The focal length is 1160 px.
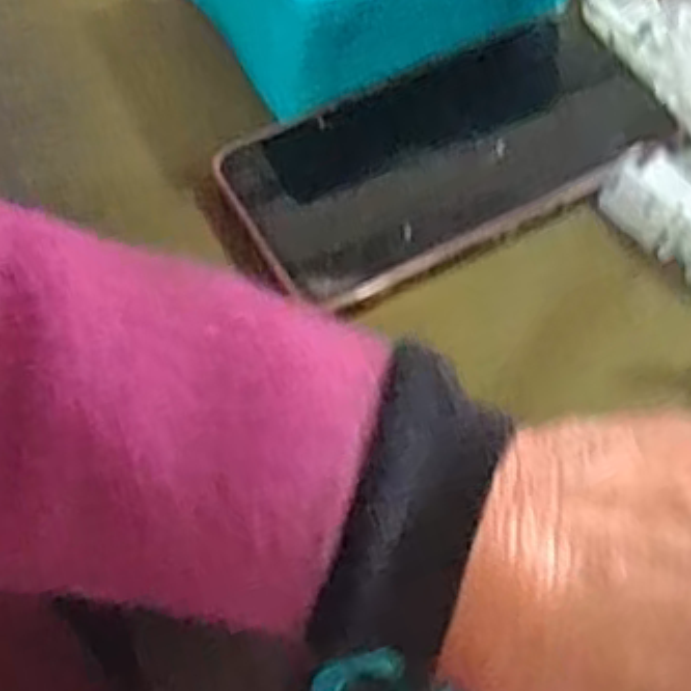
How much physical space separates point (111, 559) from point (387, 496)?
0.068 m

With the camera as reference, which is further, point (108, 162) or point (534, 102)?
point (534, 102)

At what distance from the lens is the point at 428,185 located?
0.488m

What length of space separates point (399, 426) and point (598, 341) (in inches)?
6.04

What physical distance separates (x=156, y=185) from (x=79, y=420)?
0.197 m

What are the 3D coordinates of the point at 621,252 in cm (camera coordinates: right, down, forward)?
(10.0, -3.4, 41.3)

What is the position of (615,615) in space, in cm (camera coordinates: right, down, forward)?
(5.7, 5.7, 24.9)

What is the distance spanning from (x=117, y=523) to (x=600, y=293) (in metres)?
0.210

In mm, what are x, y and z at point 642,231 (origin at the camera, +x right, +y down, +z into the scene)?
(107, -41, 411)

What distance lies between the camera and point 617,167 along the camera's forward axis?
413 millimetres

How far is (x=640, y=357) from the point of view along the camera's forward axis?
39.4 centimetres

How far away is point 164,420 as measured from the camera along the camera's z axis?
0.255 meters

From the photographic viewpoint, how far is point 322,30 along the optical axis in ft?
1.277

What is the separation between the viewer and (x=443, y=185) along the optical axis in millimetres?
491

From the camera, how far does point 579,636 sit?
0.249 meters

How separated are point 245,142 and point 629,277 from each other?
0.146 m

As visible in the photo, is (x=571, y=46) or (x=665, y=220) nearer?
(x=665, y=220)

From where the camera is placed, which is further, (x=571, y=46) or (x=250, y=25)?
(x=571, y=46)

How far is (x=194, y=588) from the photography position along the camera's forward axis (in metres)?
0.277

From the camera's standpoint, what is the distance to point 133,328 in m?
0.263

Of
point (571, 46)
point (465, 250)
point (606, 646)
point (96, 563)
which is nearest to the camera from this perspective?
point (606, 646)

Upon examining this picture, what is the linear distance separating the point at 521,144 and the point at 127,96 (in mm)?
170

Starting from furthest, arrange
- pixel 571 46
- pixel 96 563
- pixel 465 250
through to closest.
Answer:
pixel 571 46 → pixel 465 250 → pixel 96 563
